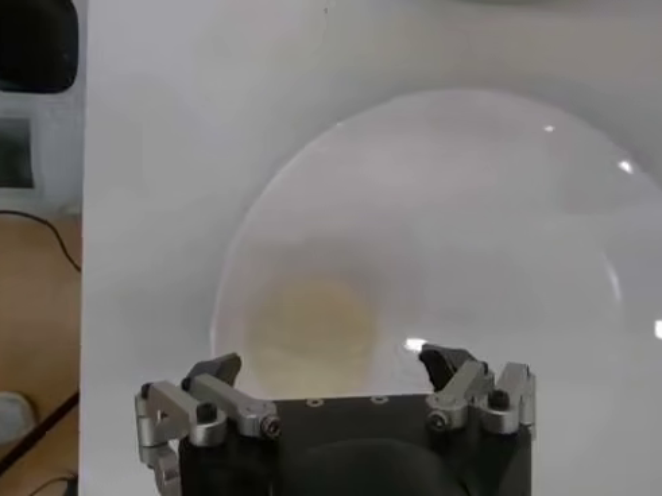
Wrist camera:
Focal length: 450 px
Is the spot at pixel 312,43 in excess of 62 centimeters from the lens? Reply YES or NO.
NO
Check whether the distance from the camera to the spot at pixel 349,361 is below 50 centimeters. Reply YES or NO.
YES
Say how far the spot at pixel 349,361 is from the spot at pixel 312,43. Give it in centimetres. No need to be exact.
21 centimeters
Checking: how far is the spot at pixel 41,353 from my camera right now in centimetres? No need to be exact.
94 centimeters
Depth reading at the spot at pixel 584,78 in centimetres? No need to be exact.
32 centimeters
